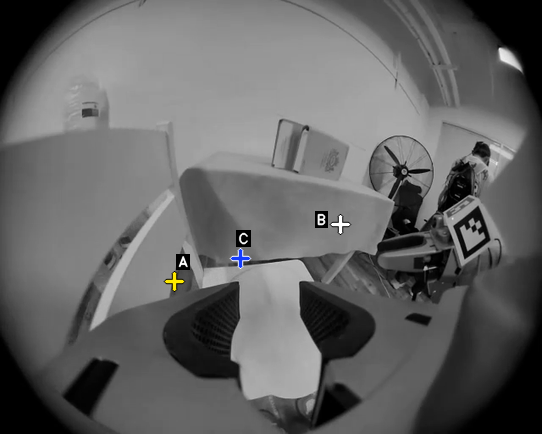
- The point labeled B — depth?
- 19.8 in
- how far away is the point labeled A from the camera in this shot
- 29.4 in
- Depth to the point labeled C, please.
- 17.8 in
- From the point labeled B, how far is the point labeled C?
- 16.7 in
